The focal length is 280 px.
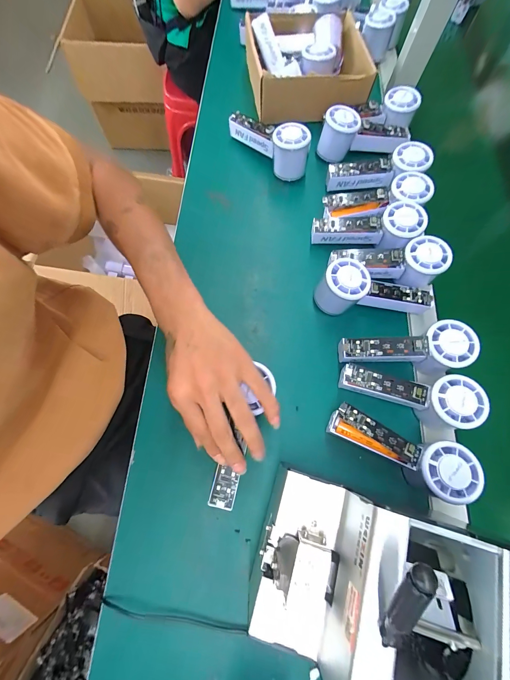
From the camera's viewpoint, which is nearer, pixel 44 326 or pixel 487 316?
pixel 44 326

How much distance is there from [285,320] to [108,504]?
0.386 metres

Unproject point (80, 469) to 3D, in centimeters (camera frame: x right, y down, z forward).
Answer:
(-24.9, 18.8, 40.6)

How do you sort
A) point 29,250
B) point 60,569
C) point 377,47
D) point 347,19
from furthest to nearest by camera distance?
1. point 60,569
2. point 377,47
3. point 347,19
4. point 29,250

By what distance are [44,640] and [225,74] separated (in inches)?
58.32

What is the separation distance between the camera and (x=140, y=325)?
50.4cm

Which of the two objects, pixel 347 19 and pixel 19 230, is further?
pixel 347 19

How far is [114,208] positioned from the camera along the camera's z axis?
1.019 ft

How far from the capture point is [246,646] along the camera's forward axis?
269mm

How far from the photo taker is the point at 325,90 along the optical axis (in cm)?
47.0

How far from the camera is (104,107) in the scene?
146.7 centimetres

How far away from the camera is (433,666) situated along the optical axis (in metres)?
0.211

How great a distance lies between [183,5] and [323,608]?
1151mm

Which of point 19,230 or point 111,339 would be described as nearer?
point 19,230

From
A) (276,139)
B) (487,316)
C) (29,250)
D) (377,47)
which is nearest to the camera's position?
(29,250)

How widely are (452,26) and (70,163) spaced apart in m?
0.990

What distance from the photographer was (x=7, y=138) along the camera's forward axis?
22.7cm

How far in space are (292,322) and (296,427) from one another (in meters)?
0.138

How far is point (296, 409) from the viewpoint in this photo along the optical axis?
1.131 feet

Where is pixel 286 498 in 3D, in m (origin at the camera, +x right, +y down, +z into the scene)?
(0.029, 0.142, 0.247)

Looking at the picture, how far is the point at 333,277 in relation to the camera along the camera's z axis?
0.342 meters

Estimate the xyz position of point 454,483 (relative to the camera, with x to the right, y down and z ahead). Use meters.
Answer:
(0.195, 0.141, 0.266)

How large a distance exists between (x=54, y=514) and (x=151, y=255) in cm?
37.7
